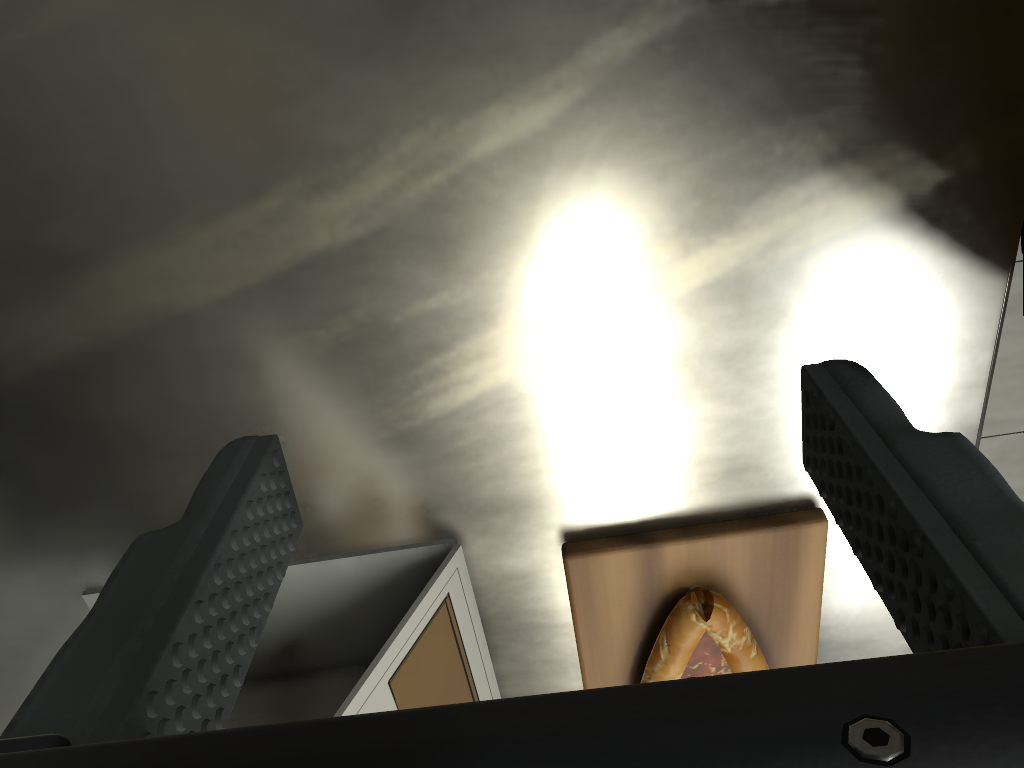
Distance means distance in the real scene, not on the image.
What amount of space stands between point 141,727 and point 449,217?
0.881ft

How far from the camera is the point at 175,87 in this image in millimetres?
317

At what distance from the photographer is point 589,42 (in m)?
0.315

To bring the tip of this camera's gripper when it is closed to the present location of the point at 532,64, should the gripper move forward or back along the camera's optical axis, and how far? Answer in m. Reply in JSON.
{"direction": "forward", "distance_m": 0.155}

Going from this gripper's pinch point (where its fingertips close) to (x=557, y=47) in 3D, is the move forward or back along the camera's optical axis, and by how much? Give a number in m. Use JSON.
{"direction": "forward", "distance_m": 0.152}

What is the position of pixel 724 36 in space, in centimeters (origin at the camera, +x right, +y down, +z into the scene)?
(7.3, -12.0, 31.6)

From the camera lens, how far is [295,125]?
12.86 inches

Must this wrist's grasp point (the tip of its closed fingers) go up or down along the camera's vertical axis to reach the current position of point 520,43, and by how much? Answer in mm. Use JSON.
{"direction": "up", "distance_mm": 128}

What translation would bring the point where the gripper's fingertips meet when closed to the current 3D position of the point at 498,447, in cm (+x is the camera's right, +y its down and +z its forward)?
(-1.1, 1.8, 25.5)

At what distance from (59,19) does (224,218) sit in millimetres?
83

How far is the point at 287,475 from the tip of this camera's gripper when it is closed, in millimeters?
46

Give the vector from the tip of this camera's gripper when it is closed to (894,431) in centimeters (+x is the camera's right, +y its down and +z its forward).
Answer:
(4.9, -0.5, -3.4)

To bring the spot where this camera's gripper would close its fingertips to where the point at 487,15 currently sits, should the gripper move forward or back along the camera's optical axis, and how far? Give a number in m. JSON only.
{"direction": "forward", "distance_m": 0.144}

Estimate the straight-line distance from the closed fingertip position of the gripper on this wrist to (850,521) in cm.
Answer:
5.3

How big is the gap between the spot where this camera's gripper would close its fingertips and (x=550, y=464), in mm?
264

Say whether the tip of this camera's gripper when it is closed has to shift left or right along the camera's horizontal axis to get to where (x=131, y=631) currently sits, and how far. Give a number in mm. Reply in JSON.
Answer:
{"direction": "left", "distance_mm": 52}

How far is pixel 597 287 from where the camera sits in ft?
1.218

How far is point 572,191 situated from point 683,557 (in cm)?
19.8

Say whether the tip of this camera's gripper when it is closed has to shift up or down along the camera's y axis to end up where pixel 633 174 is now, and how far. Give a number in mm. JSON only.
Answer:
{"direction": "up", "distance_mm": 90}

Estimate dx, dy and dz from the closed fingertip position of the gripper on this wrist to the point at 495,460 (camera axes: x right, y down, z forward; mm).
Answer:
(-13, 24, 259)
